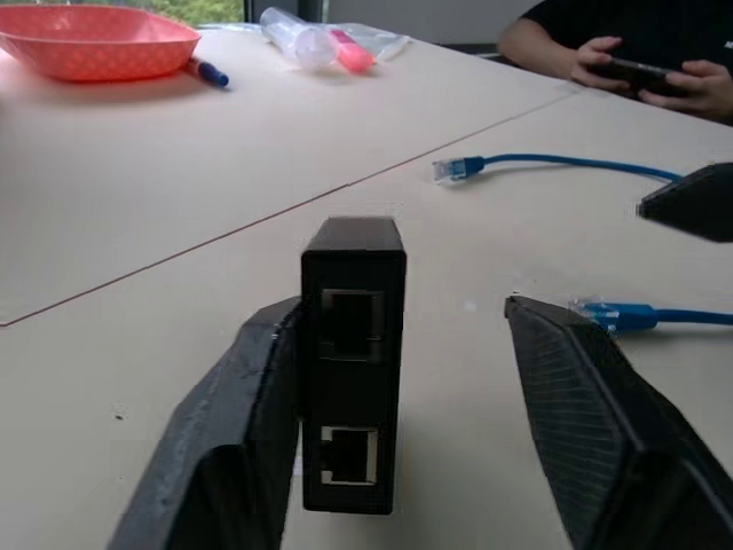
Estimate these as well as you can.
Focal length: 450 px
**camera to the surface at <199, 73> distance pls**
440 millimetres

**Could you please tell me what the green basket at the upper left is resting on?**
The basket is pinkish red, not green; it's on the table.

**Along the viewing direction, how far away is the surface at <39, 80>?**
385 millimetres

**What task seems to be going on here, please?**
The gripper seems to be about to grasp or let go of a black block with two network ports.

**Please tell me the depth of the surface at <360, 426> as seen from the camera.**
94 millimetres

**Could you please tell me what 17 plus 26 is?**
It's 43.

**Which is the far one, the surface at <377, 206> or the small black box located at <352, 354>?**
the surface at <377, 206>

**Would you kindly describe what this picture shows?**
A dark gripper is around a black two-port block on a pale table, with blue network cable ends, a basket, a marker and a person holding a phone further back.

